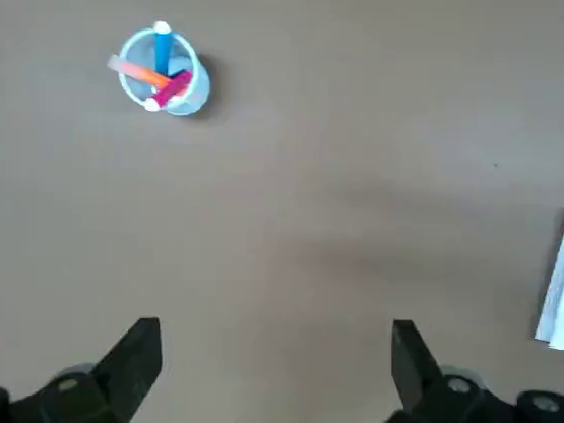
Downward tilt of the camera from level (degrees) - 81 degrees
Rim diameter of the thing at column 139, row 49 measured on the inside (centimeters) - 8.1 cm
